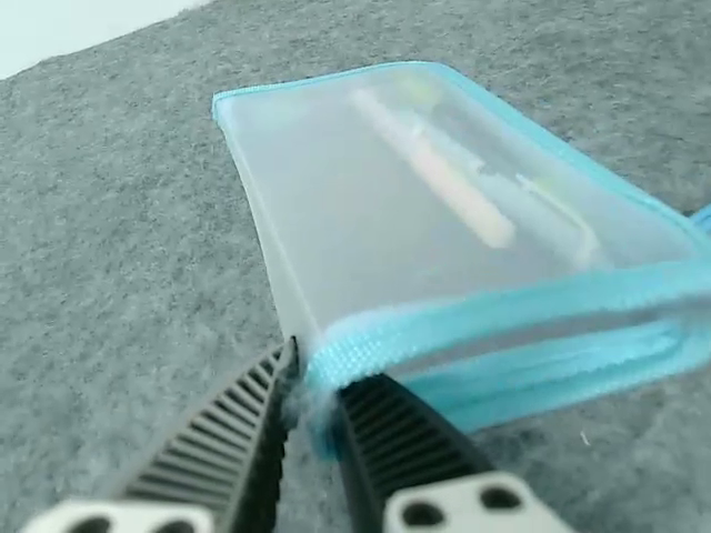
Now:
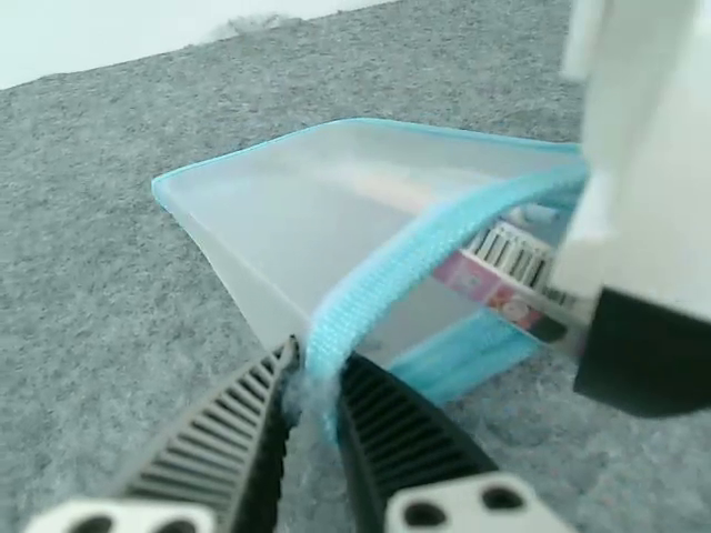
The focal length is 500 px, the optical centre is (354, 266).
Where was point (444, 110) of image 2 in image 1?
[457, 45]
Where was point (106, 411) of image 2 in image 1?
[133, 389]
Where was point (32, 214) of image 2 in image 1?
[44, 200]
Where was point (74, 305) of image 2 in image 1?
[94, 287]
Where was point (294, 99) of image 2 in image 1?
[296, 52]
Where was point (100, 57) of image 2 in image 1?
[95, 34]
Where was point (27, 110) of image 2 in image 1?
[29, 97]
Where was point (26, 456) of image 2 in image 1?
[59, 440]
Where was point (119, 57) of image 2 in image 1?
[114, 32]
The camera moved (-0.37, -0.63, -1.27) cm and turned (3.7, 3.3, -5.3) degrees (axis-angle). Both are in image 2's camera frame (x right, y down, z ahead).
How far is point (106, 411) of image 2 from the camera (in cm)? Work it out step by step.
In image 1: (133, 389)
Lens distortion: small
Without the rotation = (133, 389) rotated by (-3.7, -3.3, 5.3) degrees = (81, 404)
Shift in x = 81 - 106 = -25 px
Pixels from centre = 81 - 354 = -273 px
Depth = (focal length * move right - pixels from centre * move ahead) / shift = (500 * (-0.37) - (-273) * (-1.27)) / (-25) = (-185 - 346.71) / (-25) = -531.71 / (-25) = 21.3 cm
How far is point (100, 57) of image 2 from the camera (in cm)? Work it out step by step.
In image 1: (95, 34)
Lens distortion: small
Without the rotation = (95, 34) rotated by (-3.7, -3.3, 5.3) degrees = (87, 42)
Shift in y = 42 - 57 = -15 px
Pixels from centre = 42 - 266 = -224 px
Depth = (focal length * move down - pixels from centre * move ahead) / shift = (500 * (-0.63) - (-224) * (-1.27)) / (-15) = (-315 - 284.48) / (-15) = -599.48 / (-15) = 40.0 cm
